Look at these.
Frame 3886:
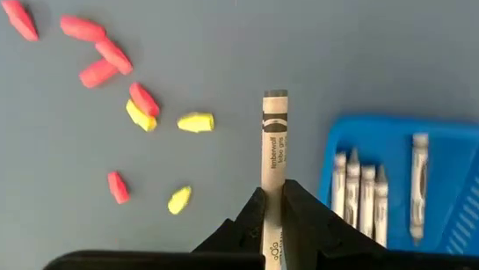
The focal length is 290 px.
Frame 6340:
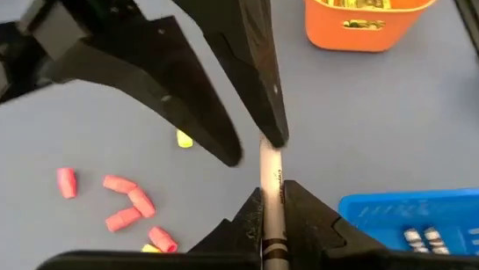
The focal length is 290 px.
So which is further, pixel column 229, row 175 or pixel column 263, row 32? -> pixel column 229, row 175
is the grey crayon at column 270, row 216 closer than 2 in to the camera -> no
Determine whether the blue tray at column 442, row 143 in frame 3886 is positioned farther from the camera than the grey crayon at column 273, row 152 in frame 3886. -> yes
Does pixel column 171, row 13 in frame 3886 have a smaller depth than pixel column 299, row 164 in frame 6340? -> yes
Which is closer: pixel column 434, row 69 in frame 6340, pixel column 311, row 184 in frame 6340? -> pixel column 311, row 184 in frame 6340
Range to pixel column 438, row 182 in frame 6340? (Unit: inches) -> 8.9 in
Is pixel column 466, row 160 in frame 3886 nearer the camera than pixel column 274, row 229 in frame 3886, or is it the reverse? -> pixel column 274, row 229 in frame 3886
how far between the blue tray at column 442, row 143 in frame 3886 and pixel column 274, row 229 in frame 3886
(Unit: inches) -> 6.1 in
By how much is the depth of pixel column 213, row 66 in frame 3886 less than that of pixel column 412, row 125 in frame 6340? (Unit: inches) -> 2.2 in
